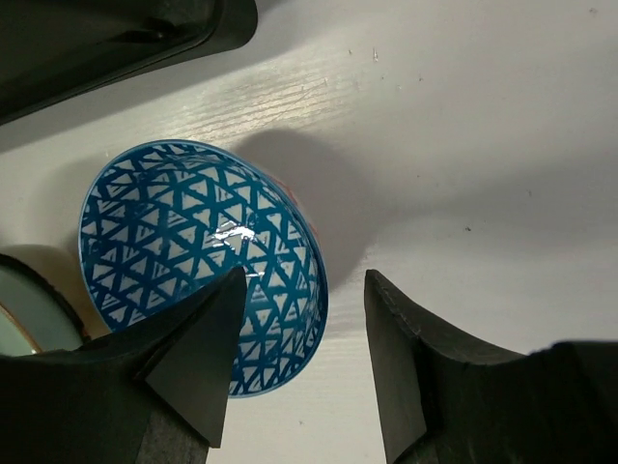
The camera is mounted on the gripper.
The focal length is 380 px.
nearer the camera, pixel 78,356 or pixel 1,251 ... pixel 78,356
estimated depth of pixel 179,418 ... 82 millimetres
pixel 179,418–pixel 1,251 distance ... 170 millimetres
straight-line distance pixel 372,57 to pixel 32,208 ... 239 millimetres
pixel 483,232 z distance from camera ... 177 millimetres
